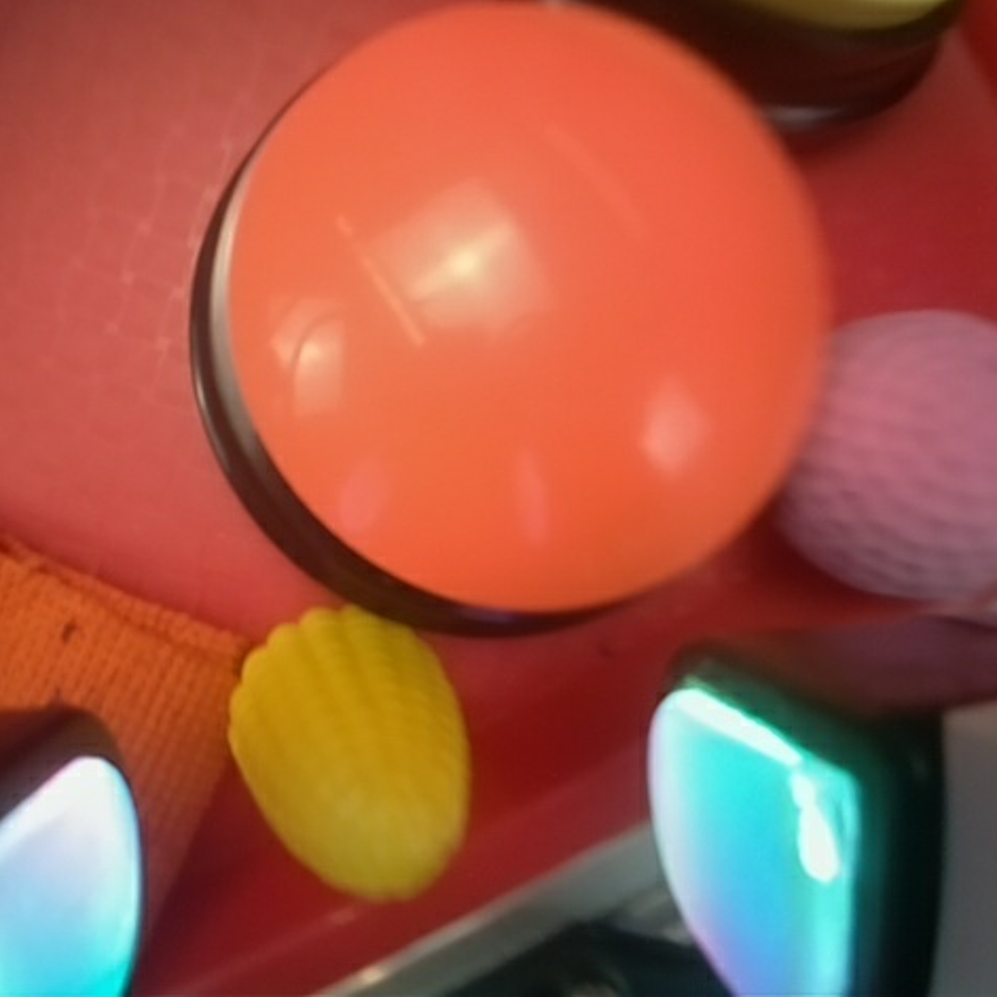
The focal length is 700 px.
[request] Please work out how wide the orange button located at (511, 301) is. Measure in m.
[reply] roughly 0.069 m
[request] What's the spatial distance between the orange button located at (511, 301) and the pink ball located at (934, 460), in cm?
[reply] roughly 5.4 cm
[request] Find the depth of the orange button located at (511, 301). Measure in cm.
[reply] roughly 7.5 cm
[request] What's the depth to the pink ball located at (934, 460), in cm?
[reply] roughly 7.9 cm
